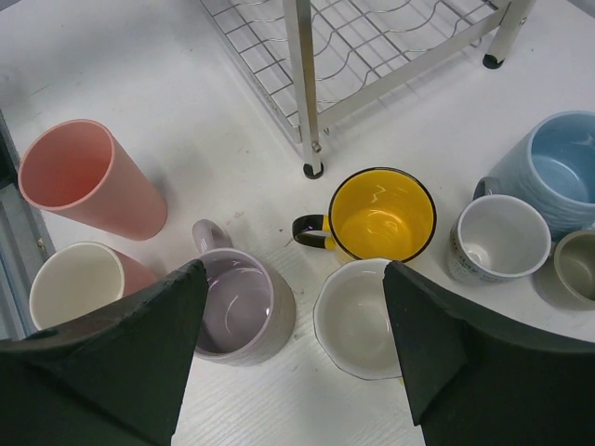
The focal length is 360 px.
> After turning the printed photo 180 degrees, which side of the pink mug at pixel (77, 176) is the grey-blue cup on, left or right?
left
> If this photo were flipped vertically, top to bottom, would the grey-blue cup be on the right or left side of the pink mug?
right
